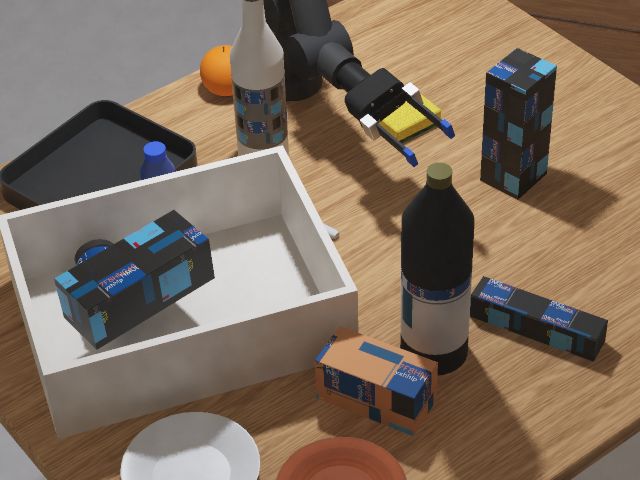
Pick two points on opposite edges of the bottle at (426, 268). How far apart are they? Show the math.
True size ~ 8.5 cm
Opposite edges: (401, 268), (471, 269)
Size in the image = sqrt((471 - 401)**2 + (269 - 268)**2) = 70 px
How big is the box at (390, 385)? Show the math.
True size ~ 15.8 cm
Opposite edges: (318, 357), (434, 402)
Size in the image = sqrt((434 - 318)**2 + (402 - 357)**2) = 124 px
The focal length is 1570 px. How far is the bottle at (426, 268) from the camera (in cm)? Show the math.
Depth = focal length * true size / size in the image = 1570 * 8.5 / 70 = 190.6 cm
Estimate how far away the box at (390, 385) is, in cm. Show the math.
Depth = focal length * true size / size in the image = 1570 * 15.8 / 124 = 200.0 cm
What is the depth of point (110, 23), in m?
4.20
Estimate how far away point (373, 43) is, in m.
2.54
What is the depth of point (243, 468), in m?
1.91
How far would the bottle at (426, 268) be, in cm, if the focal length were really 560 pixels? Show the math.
Depth = focal length * true size / size in the image = 560 * 8.5 / 70 = 68.0 cm
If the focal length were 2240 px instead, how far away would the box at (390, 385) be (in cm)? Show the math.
Depth = focal length * true size / size in the image = 2240 * 15.8 / 124 = 285.4 cm
